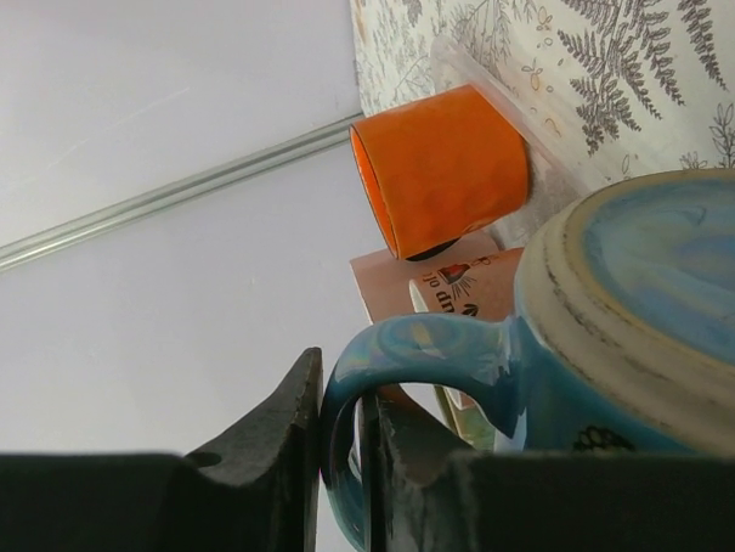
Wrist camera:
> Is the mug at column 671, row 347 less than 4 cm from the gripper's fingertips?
nope
